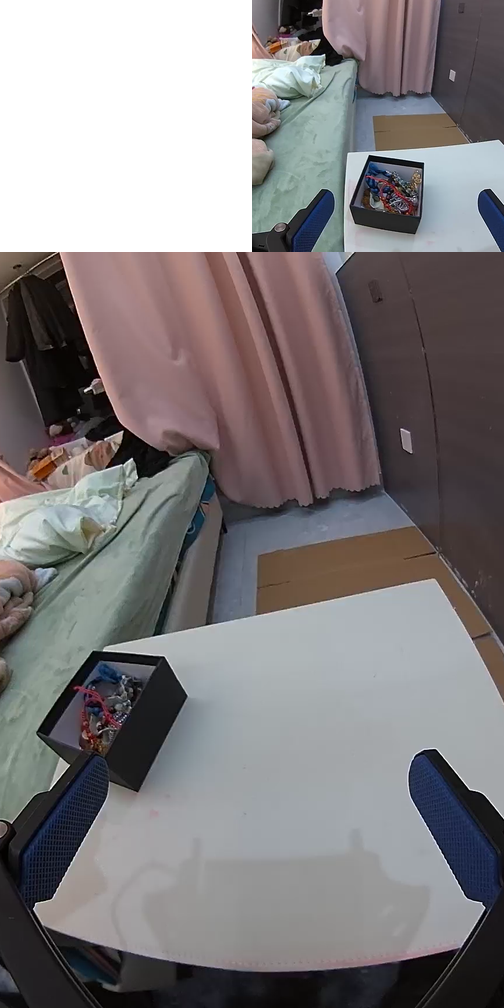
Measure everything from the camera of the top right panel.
Q1. Could you estimate how far pixel (x=466, y=51) is from the camera?
Options: 0.8 feet | 3.5 feet | 2.2 feet | 1.3 feet
A1. 3.5 feet

Q2. How far away from the viewer does pixel (x=445, y=110) sit?
Options: 2.7 feet | 4.9 feet
A2. 4.9 feet

Q3. Estimate depth: pixel (x=497, y=206).
Options: 0.3 feet | 0.2 feet
A3. 0.2 feet

